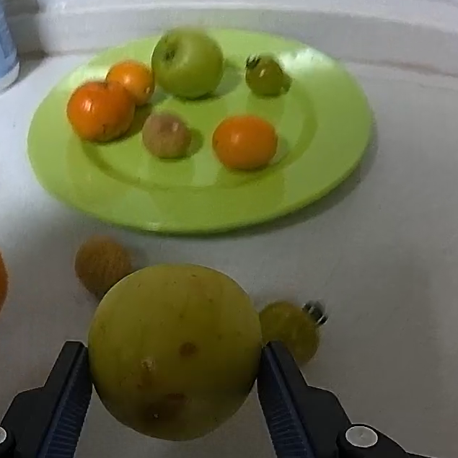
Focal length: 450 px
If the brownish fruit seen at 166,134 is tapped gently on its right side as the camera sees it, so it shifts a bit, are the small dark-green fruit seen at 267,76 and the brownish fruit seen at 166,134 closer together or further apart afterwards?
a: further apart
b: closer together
a
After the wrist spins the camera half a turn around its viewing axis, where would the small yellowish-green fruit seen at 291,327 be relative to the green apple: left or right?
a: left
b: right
a
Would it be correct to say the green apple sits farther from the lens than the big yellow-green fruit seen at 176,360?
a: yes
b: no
a
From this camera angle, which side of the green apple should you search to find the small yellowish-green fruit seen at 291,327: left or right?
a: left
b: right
b
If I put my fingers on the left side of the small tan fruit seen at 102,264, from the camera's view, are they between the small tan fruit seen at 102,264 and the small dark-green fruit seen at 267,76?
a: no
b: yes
a
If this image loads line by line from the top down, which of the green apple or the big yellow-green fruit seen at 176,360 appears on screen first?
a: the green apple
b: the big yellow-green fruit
a
